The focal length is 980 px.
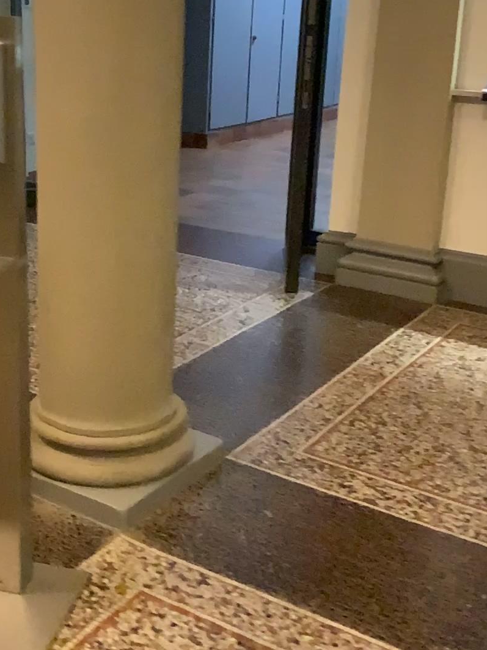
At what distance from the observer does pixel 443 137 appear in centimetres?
458

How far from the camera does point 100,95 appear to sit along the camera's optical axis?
2436 mm

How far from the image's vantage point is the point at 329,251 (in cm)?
495

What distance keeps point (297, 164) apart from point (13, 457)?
2938 millimetres

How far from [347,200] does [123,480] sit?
8.13 ft

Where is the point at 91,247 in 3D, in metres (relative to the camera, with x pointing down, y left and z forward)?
(-0.21, 0.40, 2.58)

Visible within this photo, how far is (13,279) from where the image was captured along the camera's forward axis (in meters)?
2.08

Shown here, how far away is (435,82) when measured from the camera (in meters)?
4.51

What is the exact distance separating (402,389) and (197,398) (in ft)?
2.53

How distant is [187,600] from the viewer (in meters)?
2.38

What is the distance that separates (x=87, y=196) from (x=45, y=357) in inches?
18.8

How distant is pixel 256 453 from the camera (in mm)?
3111

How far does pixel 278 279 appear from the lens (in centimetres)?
479

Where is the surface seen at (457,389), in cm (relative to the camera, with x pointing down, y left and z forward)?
(23, -79, 370)

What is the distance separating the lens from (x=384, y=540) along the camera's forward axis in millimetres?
2689

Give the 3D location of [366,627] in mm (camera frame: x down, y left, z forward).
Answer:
(695, -280, 2332)
